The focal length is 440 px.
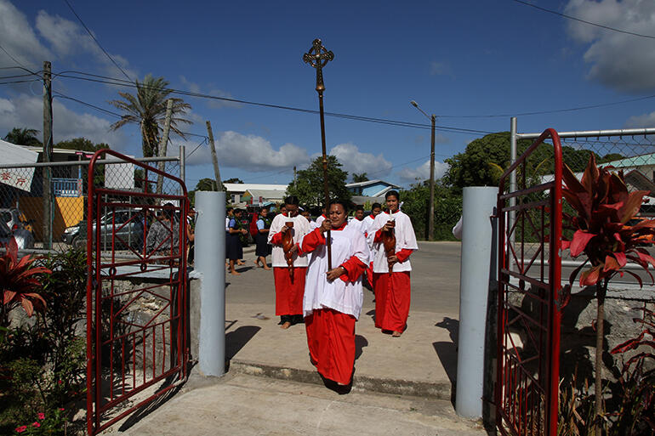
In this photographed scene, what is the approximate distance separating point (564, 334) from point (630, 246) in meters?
1.39

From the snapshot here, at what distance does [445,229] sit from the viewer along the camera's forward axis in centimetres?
2844

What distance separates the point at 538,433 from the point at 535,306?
128cm

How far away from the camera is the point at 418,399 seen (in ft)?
13.8

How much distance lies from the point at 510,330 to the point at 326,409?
1.82m

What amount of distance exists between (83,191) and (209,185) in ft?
164

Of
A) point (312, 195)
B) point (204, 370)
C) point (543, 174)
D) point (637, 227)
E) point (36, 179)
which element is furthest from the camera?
point (312, 195)

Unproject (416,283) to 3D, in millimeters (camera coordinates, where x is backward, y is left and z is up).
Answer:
(-11055, -2217, -1633)

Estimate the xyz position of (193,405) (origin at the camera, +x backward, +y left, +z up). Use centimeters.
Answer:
(-405, 122, -172)

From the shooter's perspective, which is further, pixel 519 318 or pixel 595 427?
pixel 519 318

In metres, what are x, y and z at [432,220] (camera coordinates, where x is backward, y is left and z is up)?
(-27.25, -6.46, -0.16)

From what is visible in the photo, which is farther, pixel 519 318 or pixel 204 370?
pixel 204 370

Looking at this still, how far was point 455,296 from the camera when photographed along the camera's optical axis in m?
9.25

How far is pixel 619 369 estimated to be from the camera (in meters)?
3.71

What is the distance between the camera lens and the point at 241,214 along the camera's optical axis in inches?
1115

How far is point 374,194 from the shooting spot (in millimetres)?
72250

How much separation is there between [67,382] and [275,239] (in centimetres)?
338

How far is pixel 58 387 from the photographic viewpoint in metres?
4.05

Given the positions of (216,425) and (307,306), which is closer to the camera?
(216,425)

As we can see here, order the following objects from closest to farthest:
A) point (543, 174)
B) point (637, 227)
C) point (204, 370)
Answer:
point (637, 227)
point (543, 174)
point (204, 370)

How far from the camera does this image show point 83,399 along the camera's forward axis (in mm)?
4504

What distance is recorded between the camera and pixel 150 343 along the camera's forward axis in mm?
5055

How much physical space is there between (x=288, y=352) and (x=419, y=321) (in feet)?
7.72
